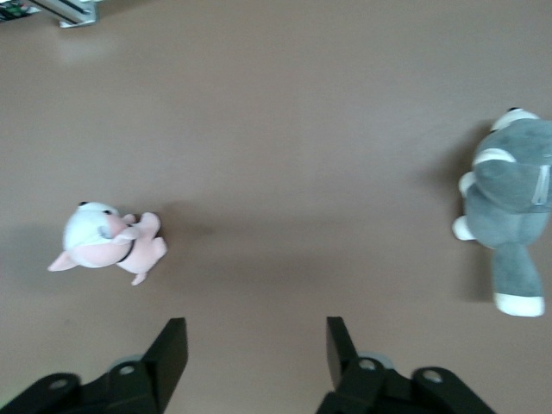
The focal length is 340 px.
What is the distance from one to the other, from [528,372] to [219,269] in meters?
0.560

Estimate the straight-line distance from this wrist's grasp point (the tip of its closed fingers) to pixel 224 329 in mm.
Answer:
553

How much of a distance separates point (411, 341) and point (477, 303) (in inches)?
5.04

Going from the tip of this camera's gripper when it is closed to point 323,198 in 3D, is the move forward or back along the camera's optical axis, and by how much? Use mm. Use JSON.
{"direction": "forward", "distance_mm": 432}

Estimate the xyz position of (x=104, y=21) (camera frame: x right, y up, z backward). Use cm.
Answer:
(-35.1, 37.7, -66.9)

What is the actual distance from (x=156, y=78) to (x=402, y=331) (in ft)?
2.173

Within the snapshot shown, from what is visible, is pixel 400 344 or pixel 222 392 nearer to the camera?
pixel 400 344

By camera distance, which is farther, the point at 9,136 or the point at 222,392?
the point at 9,136

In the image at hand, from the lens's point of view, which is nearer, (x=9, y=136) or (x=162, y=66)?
(x=162, y=66)

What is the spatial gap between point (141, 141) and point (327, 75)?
1.279ft

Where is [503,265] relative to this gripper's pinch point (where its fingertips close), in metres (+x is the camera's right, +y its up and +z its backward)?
(0.318, -0.018, -0.288)

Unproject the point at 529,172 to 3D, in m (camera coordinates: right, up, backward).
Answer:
(0.291, 0.041, -0.383)

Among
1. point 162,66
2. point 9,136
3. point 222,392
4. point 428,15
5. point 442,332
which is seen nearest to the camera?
point 428,15

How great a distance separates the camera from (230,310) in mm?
667

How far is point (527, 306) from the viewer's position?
16.96 inches

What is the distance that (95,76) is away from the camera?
68.8 cm

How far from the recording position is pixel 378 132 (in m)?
0.560

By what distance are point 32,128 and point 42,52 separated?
166 millimetres

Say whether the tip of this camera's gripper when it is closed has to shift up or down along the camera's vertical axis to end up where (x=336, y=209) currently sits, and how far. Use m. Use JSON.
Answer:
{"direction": "up", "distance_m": 0.058}

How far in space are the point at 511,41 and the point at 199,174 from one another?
1.832 ft

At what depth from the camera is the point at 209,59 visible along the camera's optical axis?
622 mm

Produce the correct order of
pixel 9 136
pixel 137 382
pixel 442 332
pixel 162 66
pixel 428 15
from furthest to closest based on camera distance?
1. pixel 9 136
2. pixel 162 66
3. pixel 442 332
4. pixel 428 15
5. pixel 137 382

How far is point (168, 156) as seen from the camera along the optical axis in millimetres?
665

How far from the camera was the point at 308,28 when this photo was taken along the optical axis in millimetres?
570

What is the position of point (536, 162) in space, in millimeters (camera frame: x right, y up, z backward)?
(295, 52, -377)

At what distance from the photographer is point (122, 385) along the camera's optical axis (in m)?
0.102

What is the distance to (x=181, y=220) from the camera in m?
0.673
